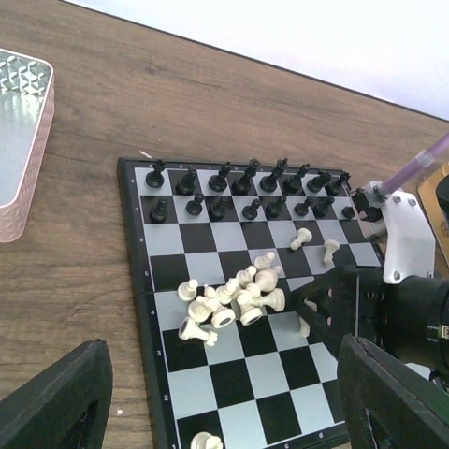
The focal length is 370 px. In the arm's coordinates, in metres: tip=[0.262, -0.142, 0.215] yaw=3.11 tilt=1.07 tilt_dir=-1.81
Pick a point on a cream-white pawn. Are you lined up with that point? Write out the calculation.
Cream-white pawn: at (189, 329)
Going straight down, the gripper lands at: (122, 433)
Gap right in the picture ≈ 0.036 m
Gap up in the picture ≈ 0.067 m
Picture right, in the arm's axes = (cos(yaw), sin(yaw)) = (cos(3.11), sin(3.11)) = (-1.000, 0.032)
Picture up, in the arm's axes = (-sin(yaw), cos(yaw)) = (-0.032, -1.000)
Move = gap right * picture right + gap up * picture up = 0.036 * (-1.000, 0.032) + 0.067 * (-0.032, -1.000) = (-0.038, -0.066) m
Target = tip + move = (0.262, -0.142) + (-0.038, -0.066) = (0.224, -0.208) m
Distance to move = sqrt((-0.038)^2 + (-0.066)^2) = 0.076 m
Lined up (within 0.02 m)? 0.076 >= 0.02, so no
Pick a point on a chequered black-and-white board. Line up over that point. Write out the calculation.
Chequered black-and-white board: at (258, 390)
Going straight down, the gripper lands at: (122, 433)
Gap right in the picture ≈ 0.098 m
Gap up in the picture ≈ 0.031 m
Picture right, in the arm's axes = (cos(yaw), sin(yaw)) = (cos(3.11), sin(3.11)) = (-1.000, 0.032)
Picture up, in the arm's axes = (-sin(yaw), cos(yaw)) = (-0.032, -1.000)
Move = gap right * picture right + gap up * picture up = 0.098 * (-1.000, 0.032) + 0.031 * (-0.032, -1.000) = (-0.099, -0.028) m
Target = tip + move = (0.262, -0.142) + (-0.099, -0.028) = (0.163, -0.170) m
Distance to move = sqrt((-0.099)^2 + (-0.028)^2) = 0.103 m
Lined up to begin with (within 0.02 m)? 0.103 >= 0.02, so no
